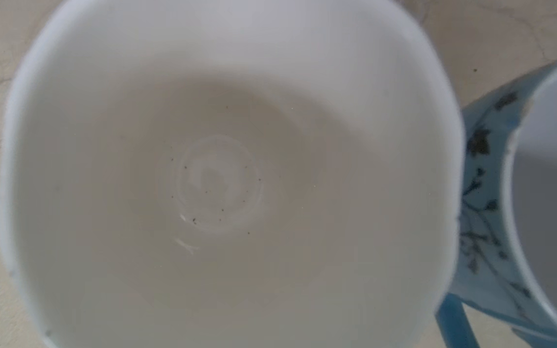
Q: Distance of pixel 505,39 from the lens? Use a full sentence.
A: The distance from the camera to pixel 505,39 is 24.0 cm.
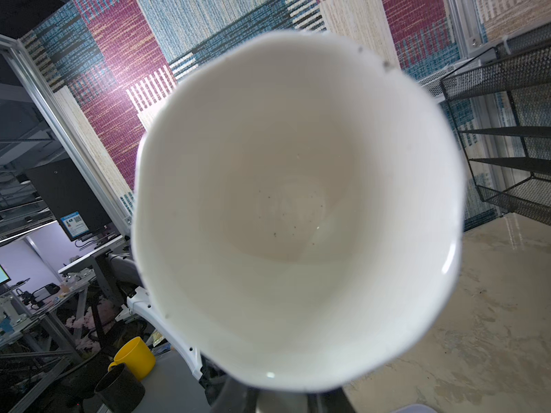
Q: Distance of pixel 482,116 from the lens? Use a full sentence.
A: The distance from the camera to pixel 482,116 is 58.6 cm.
